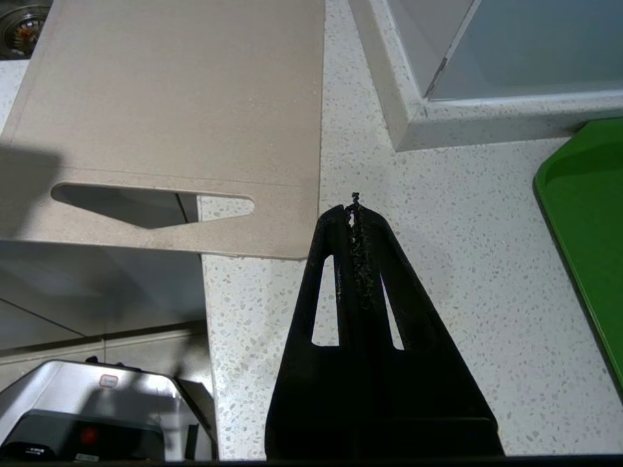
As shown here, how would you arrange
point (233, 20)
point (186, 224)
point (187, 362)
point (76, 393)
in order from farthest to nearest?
1. point (187, 362)
2. point (76, 393)
3. point (233, 20)
4. point (186, 224)

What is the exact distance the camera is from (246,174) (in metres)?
0.33

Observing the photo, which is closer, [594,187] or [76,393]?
[594,187]

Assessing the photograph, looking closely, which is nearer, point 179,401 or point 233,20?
point 233,20

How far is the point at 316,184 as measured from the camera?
32.9 cm

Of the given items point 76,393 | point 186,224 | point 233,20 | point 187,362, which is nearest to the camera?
point 186,224

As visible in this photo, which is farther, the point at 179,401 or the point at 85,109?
the point at 179,401

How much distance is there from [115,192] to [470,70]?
11.06 inches

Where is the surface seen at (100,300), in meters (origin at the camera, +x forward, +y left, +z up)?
(0.732, 0.375, -0.119)

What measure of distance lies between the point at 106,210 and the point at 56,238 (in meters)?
0.04

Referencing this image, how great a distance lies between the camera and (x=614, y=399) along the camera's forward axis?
0.954ft

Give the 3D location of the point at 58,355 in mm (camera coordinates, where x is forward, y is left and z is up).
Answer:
(1064, 657, -316)

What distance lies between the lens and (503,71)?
1.023 ft

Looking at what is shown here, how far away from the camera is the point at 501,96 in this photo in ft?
1.11

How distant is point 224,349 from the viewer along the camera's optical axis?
10.38 inches

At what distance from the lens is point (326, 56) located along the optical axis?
1.278 ft

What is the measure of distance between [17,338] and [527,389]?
3.253ft

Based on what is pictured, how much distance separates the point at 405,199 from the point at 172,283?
487 millimetres

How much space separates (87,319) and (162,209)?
64.4cm

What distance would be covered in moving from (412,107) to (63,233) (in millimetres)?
277

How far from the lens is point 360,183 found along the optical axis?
1.109 ft

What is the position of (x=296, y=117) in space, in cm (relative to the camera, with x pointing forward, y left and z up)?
(35.4, 1.3, 9.9)

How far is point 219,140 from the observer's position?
1.109 feet
